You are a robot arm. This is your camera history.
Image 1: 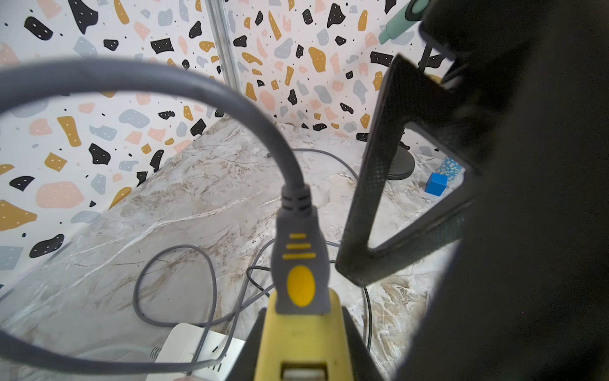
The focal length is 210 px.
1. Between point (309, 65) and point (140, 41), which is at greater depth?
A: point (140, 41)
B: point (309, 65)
B: point (309, 65)
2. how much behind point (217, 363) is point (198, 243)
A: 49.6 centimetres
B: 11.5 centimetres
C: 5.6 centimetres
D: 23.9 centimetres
B: 11.5 centimetres
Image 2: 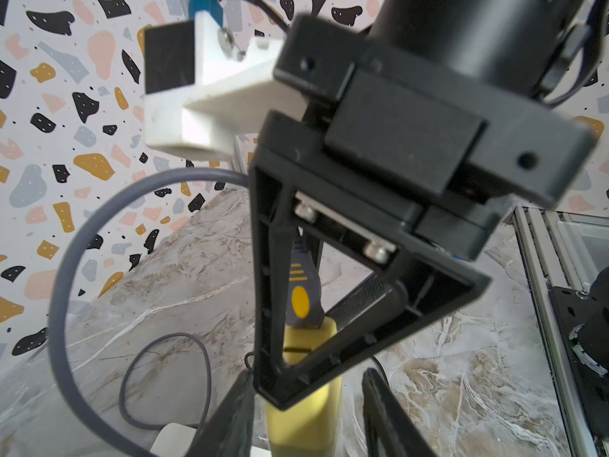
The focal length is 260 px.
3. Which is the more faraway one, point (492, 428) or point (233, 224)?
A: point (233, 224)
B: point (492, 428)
A: point (233, 224)
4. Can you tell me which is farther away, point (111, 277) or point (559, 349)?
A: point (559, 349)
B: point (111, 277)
B: point (111, 277)
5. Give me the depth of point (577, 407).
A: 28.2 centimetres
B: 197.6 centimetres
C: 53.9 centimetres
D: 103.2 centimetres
A: 28.2 centimetres
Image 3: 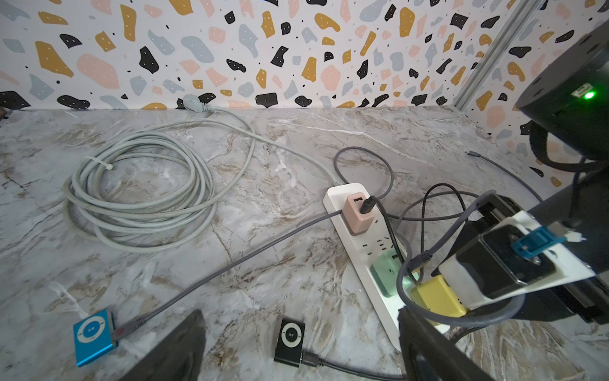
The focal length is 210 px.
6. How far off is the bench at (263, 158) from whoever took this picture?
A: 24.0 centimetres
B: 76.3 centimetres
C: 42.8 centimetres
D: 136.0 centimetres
C: 42.8 centimetres
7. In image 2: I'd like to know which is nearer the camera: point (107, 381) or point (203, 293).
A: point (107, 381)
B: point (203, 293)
A: point (107, 381)
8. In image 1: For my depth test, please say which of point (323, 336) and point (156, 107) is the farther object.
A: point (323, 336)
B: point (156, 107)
B: point (156, 107)
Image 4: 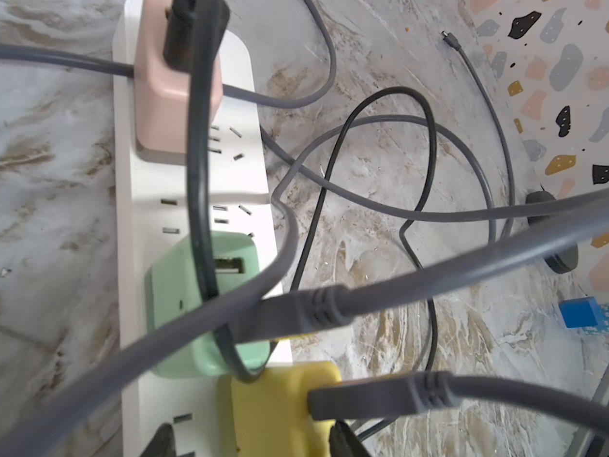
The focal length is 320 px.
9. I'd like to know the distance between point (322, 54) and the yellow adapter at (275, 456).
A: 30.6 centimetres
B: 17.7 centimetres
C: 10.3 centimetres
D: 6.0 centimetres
A: 30.6 centimetres
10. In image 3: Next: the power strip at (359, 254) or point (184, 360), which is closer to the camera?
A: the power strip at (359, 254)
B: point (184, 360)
B: point (184, 360)
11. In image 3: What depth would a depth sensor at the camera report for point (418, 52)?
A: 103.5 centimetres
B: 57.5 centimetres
B: 57.5 centimetres
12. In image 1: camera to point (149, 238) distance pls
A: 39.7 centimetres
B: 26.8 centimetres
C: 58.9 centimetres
A: 39.7 centimetres
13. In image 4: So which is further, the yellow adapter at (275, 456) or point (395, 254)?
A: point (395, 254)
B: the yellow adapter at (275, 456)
A: point (395, 254)
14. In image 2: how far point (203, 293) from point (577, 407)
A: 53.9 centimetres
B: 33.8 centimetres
A: 53.9 centimetres
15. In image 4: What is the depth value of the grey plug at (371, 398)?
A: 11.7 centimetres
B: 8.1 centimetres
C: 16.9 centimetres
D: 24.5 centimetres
B: 8.1 centimetres
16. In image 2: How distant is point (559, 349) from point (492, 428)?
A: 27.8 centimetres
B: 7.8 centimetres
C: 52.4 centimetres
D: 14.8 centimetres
D: 14.8 centimetres
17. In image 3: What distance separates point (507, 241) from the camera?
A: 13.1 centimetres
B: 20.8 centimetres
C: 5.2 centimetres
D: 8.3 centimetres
A: 13.1 centimetres
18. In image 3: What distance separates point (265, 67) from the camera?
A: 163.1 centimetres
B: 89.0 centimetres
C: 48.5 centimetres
C: 48.5 centimetres
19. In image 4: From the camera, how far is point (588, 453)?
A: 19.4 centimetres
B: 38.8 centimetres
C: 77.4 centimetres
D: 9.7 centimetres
B: 38.8 centimetres
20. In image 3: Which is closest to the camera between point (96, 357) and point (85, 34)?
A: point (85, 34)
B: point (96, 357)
B: point (96, 357)
